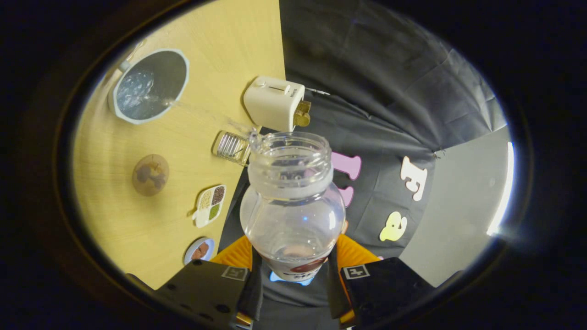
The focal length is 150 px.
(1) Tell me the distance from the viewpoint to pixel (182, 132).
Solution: 23.4 cm
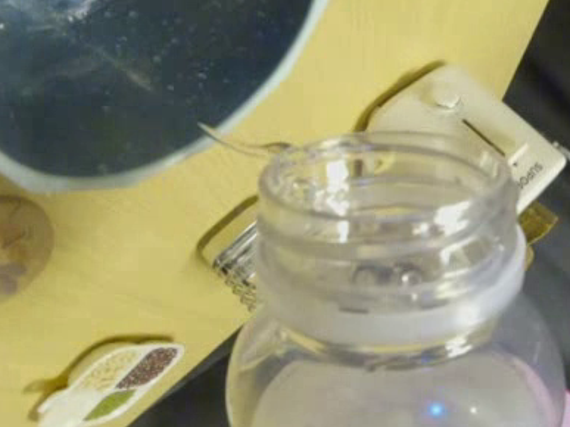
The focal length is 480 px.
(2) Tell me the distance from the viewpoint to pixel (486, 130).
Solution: 41.6 cm
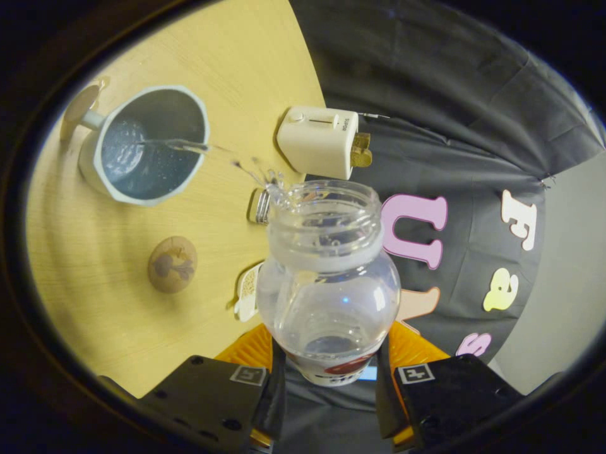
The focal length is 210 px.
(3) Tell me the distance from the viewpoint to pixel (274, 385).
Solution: 6.2 cm
